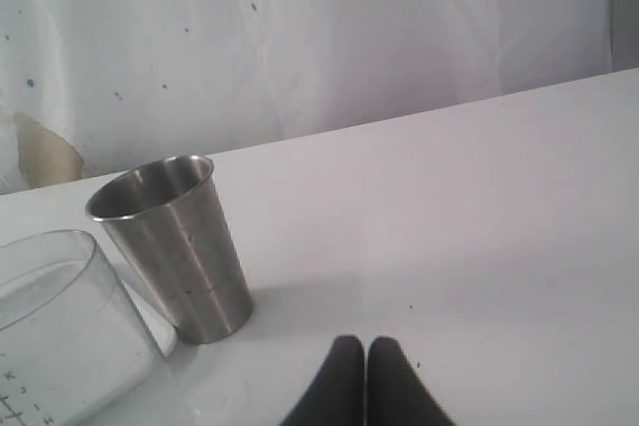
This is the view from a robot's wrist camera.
Q: Estimate how far the steel tumbler at 181,252 sits to the left or right of the gripper tips. (in centimeters) Answer in a sentence.
A: That's 12.8cm to the left.
Q: how much further does the gripper need to advance to be level with the steel tumbler at 181,252
(in centimeters) Tell me briefly.
A: 27.9cm from the fingertips.
